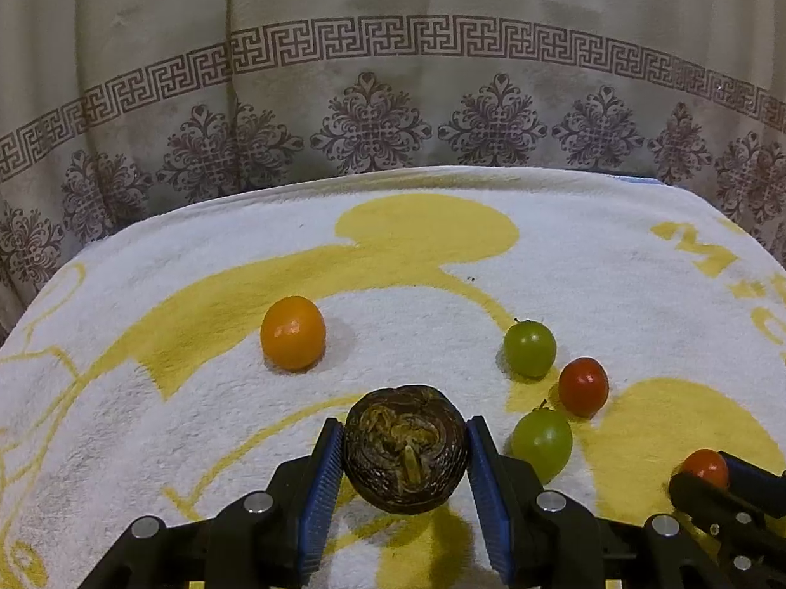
Distance of the orange fruit at pixel (294,323) relative to the green fruit at pixel (530,346)? Approx. 4.9in
distance from camera to the orange fruit at pixel (294,323)? Approx. 7.9in
Ignore everything else; how wide is the orange fruit at pixel (294,323)? Approx. 1.4in
Estimate the distance from the camera to the green fruit at pixel (530,346). Approx. 7.6in
